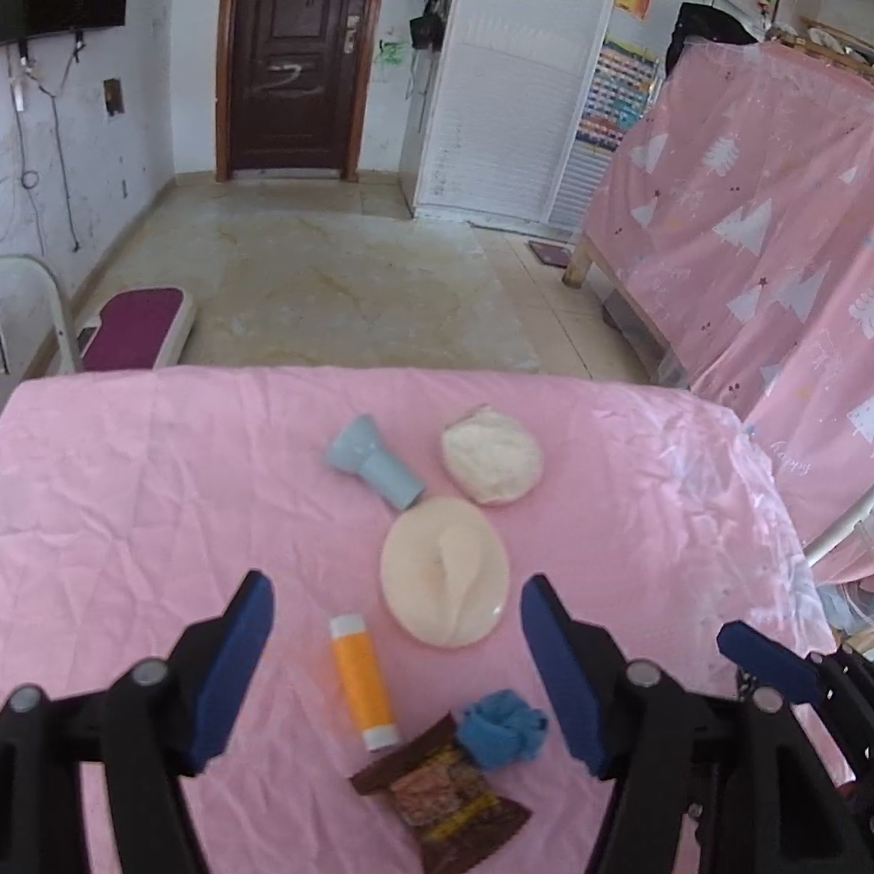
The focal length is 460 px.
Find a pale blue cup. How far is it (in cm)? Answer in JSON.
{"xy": [371, 465], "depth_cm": 22.4}
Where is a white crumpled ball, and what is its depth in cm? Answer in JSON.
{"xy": [491, 465], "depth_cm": 22.7}
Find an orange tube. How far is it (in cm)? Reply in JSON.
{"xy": [364, 682], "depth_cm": 16.4}
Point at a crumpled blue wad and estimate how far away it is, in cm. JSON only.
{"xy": [502, 730], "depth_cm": 14.5}
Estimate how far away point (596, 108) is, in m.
1.680
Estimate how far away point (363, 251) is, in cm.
188.6
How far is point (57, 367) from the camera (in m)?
1.184
